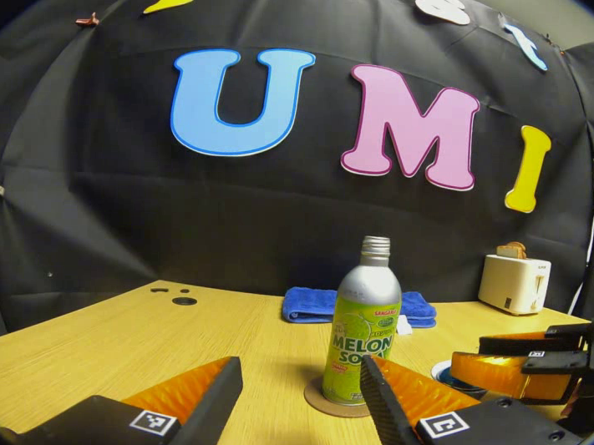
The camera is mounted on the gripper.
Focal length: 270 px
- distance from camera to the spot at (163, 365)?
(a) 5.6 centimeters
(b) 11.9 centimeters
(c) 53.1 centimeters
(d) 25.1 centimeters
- (d) 25.1 centimeters
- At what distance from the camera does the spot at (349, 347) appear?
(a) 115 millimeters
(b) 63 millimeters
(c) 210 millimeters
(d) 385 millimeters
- (c) 210 millimeters
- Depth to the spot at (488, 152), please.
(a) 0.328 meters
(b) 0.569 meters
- (b) 0.569 meters
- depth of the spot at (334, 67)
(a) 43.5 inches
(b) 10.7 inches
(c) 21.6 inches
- (c) 21.6 inches
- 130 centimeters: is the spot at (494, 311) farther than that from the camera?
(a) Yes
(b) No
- (b) No
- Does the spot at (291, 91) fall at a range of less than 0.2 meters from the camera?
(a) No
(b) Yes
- (a) No
